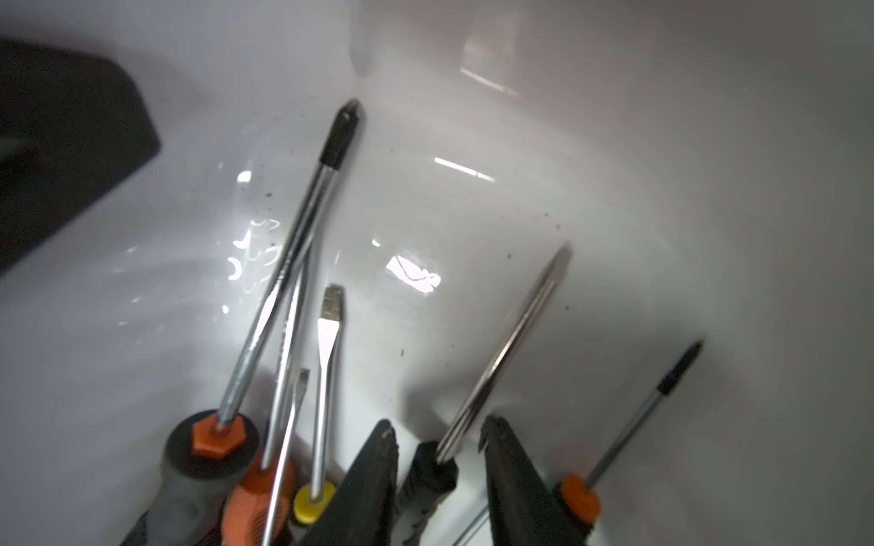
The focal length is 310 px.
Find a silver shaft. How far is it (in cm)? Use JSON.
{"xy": [551, 277], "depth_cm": 8.6}
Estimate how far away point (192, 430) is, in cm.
9.2
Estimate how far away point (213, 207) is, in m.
0.088
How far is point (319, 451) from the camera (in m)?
0.111
